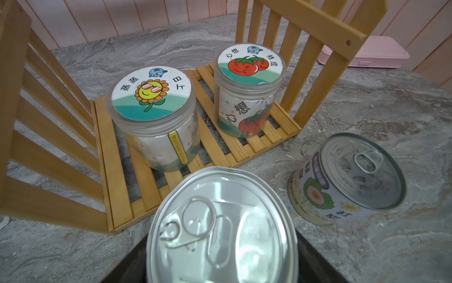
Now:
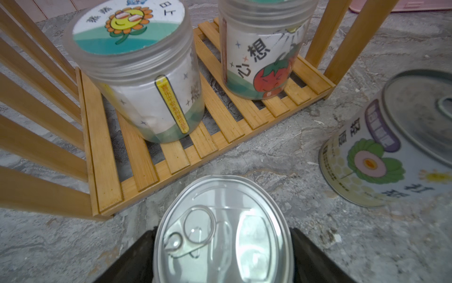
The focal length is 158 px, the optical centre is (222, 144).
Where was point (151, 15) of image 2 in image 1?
[167, 88]
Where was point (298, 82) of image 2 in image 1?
[274, 124]
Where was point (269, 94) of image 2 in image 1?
[251, 134]
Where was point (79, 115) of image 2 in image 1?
[94, 143]
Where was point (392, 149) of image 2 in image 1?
[325, 187]
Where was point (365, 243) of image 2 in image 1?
hidden
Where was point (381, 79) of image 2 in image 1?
[337, 122]
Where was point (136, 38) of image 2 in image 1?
[158, 108]
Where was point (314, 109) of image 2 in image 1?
[286, 145]
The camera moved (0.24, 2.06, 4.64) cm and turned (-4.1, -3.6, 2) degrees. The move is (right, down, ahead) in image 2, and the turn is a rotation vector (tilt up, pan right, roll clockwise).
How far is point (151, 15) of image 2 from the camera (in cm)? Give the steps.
Same point in image 1: (167, 88)
Lens distortion: small, but non-square pixels can throw off triangulation
Depth ≈ 10.4 cm
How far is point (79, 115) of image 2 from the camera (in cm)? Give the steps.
Same point in image 1: (94, 143)
Lens distortion: small
Without the rotation = (94, 143) rotated by (4.1, 3.6, -2) degrees = (109, 136)
Parallax in x = 109 - 79 = 30 px
Pixels from centre = 109 - 222 = -113 px
Depth = (focal length · move right - pixels from centre · move ahead) / parallax = (158 · 0.24 - (-113) · 4.64) / 30 = (37.92 - (-524.32)) / 30 = 562.24 / 30 = 18.7 cm
